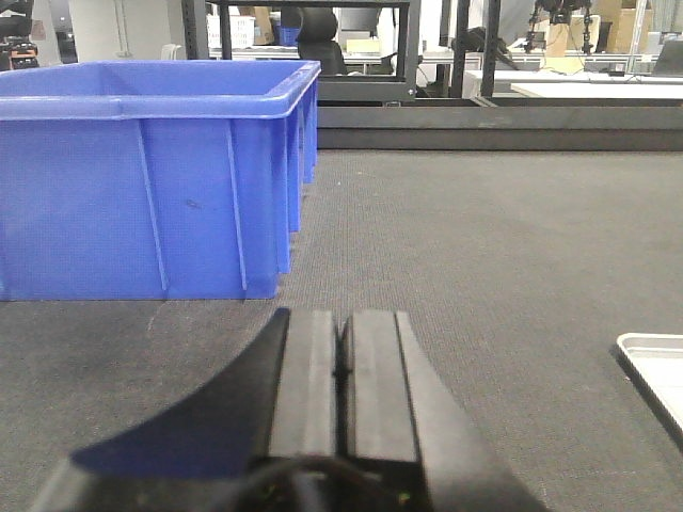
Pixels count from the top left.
What's the depth to pixel 311,444? (in cm) Roughly is fine. Just the number.
Answer:
7
Need to know how much deeper pixel 523,189 is than pixel 483,469. (in cm) Roughly is fine. Just the number.
Answer:
69
From this vantage point, how far off is pixel 147,211? (in cm) Roughly is fine. Just the number.
Answer:
40
How far is pixel 649,128 away from pixel 523,189? (in cm) Roughly is fine. Just the number.
Answer:
38
Tell me the distance from the camera to pixel 649,128. (in cm) Roughly is fine. Just the number.
Answer:
96
Tell me the distance from the viewpoint to pixel 525,451. (in cm) Roughly is fine. Just the number.
Answer:
29
